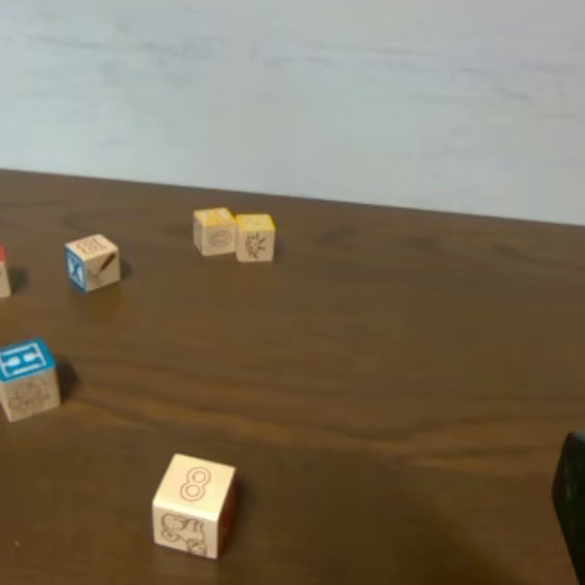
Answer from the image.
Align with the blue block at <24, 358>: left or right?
Left
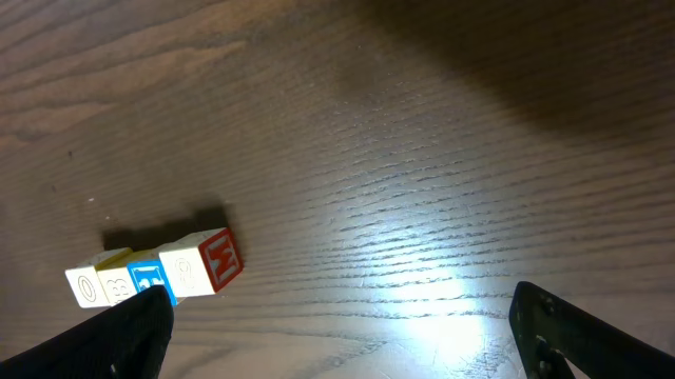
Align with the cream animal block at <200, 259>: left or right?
Left
